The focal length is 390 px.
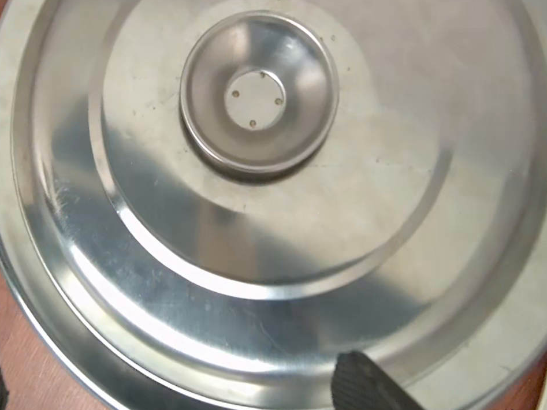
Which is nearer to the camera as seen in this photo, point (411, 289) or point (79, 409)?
point (411, 289)

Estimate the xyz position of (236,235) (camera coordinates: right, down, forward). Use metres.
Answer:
(-0.017, 0.011, 0.168)

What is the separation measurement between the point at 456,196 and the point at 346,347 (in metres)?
0.071

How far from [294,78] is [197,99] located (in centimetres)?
4.2

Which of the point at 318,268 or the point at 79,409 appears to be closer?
the point at 318,268

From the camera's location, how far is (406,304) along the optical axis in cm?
17.6

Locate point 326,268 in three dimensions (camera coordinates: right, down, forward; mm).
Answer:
(19, 23, 172)

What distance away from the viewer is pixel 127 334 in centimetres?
15.8

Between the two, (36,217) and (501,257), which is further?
(501,257)

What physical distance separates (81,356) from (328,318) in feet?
0.331

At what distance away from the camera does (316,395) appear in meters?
0.169

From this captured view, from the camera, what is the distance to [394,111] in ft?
0.571

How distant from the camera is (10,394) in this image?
1.000 feet

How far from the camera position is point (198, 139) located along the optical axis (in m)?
0.160

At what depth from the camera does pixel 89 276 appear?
15.6cm

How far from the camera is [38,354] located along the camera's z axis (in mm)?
309

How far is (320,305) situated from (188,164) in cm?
7.6

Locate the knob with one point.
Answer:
[259, 95]
